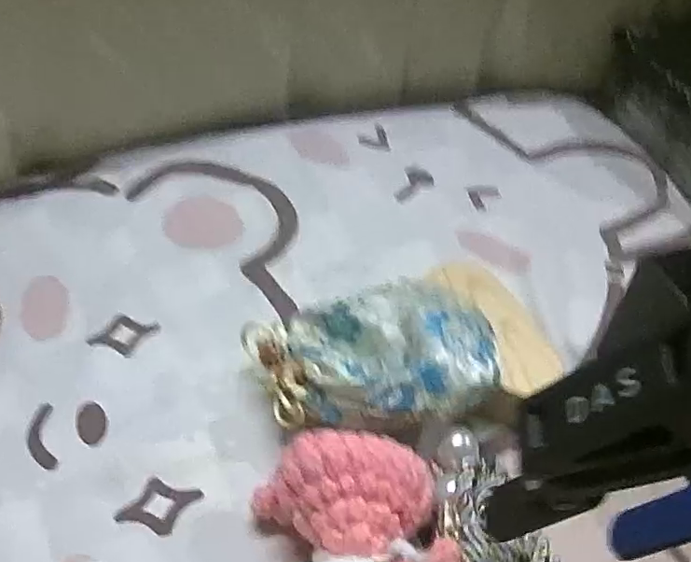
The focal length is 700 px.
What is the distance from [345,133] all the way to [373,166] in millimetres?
33

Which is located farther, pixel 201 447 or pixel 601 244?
pixel 601 244

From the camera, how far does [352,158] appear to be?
1.317ft

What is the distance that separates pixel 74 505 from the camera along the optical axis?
24.7 centimetres

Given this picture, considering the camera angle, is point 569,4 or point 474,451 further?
point 569,4

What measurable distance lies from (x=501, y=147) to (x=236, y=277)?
0.199m

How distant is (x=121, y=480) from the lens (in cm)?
25.6

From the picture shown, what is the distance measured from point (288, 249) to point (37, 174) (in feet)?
0.539

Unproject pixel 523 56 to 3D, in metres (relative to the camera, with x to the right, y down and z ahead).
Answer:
(0.130, -0.162, 0.468)

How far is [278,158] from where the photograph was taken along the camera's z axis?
1.297ft

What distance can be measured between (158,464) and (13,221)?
174mm

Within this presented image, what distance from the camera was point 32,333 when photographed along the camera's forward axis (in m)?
0.301

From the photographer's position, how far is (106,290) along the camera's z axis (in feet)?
1.052

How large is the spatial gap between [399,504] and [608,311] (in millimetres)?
179

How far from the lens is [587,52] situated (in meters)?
0.483

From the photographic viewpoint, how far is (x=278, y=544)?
0.245 metres

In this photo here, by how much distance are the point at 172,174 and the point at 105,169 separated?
4.1 centimetres

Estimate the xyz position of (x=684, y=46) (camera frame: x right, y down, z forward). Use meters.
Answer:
(0.266, -0.188, 0.470)

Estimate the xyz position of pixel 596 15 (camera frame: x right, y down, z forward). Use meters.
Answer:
(0.190, -0.201, 0.466)

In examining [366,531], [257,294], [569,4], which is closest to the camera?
[366,531]

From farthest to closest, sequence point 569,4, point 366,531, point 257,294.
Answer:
point 569,4 → point 257,294 → point 366,531

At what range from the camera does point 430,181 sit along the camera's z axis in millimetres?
397
